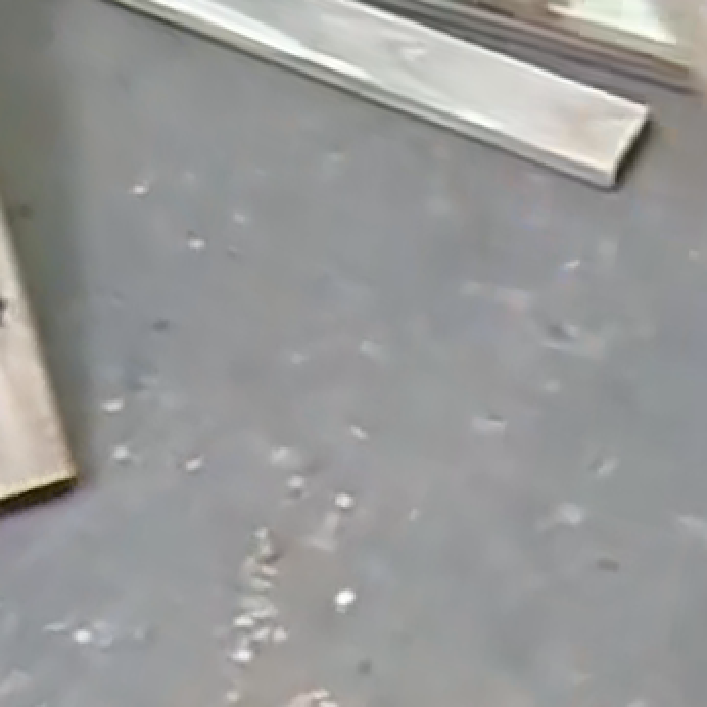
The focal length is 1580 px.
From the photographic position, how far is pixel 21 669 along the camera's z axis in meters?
0.605

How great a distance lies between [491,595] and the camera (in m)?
0.631

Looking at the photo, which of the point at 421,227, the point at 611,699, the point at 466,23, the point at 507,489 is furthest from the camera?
the point at 466,23

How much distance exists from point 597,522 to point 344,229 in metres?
0.183

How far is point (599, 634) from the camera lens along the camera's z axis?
0.619 metres

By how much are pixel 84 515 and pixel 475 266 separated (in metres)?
0.212

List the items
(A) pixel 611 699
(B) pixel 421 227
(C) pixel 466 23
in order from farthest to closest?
(C) pixel 466 23
(B) pixel 421 227
(A) pixel 611 699

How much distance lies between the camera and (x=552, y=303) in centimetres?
71.9

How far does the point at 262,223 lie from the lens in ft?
2.429

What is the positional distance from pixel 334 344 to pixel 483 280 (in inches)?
3.01

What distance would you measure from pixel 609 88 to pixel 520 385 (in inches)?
7.62

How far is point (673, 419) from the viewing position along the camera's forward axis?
0.685 m

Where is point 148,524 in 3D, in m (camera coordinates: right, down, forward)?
(-0.083, 0.068, 0.645)

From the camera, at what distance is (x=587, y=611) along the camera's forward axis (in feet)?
2.056

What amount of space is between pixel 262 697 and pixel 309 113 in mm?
311

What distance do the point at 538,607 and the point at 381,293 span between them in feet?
0.538

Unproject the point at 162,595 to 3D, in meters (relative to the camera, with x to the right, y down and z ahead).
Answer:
(-0.075, 0.094, 0.625)

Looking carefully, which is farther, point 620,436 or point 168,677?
point 620,436

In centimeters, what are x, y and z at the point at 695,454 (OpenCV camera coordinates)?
(14.2, 4.1, 67.3)

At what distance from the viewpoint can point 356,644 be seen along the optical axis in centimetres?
61.5

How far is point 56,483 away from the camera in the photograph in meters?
0.640

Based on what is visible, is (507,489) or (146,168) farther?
(146,168)

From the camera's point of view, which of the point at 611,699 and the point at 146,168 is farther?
the point at 146,168
